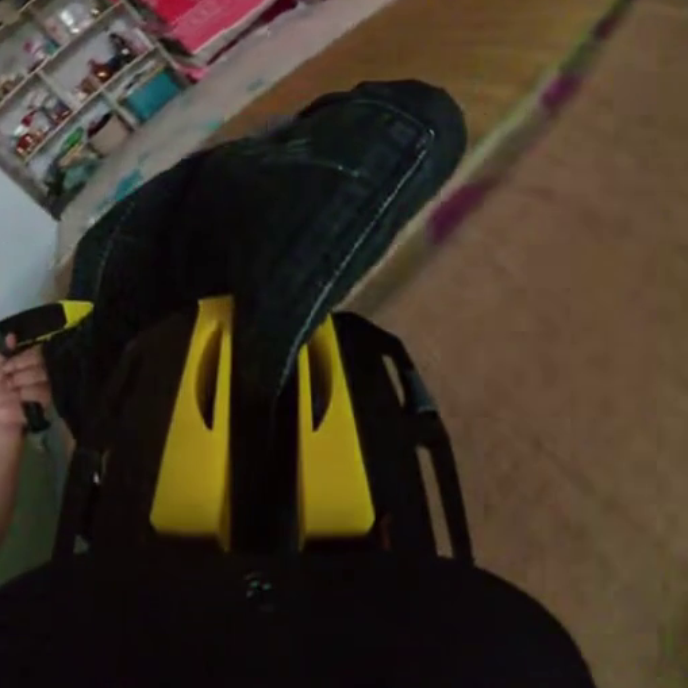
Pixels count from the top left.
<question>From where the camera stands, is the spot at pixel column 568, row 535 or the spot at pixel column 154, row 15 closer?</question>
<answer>The spot at pixel column 568, row 535</answer>
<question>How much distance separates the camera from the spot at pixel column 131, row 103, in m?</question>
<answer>Approx. 2.09 m</answer>
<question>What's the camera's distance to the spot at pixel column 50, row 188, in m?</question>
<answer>Approx. 1.96 m</answer>
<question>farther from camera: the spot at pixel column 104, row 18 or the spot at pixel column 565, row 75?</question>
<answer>The spot at pixel column 104, row 18</answer>
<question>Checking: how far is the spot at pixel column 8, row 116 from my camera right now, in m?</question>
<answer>Approx. 1.65 m</answer>
